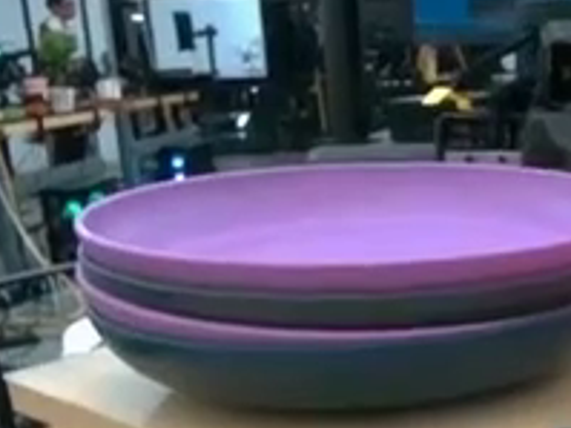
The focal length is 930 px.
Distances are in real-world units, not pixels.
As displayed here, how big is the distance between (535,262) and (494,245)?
0.380 feet

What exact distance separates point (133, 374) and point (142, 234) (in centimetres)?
5.4

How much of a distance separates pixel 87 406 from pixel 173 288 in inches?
3.04

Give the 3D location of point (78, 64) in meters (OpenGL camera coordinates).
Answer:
(-1.039, 0.767, -5.425)

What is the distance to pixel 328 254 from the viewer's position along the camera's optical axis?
377mm

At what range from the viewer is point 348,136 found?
49.26 inches

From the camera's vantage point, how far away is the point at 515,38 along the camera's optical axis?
2.073 ft

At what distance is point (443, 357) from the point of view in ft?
0.84

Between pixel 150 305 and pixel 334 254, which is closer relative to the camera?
pixel 150 305

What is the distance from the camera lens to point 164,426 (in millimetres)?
298

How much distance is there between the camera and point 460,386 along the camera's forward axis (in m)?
0.26

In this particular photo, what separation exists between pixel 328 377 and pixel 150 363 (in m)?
0.06

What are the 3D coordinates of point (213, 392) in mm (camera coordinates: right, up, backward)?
(-20, -52, -278)

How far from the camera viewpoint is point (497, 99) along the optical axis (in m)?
0.62

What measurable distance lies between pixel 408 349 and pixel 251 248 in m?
0.14

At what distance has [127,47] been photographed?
5.64m

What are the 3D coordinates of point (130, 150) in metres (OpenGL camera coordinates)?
(-0.831, 0.339, -5.693)

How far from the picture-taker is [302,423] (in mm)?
286
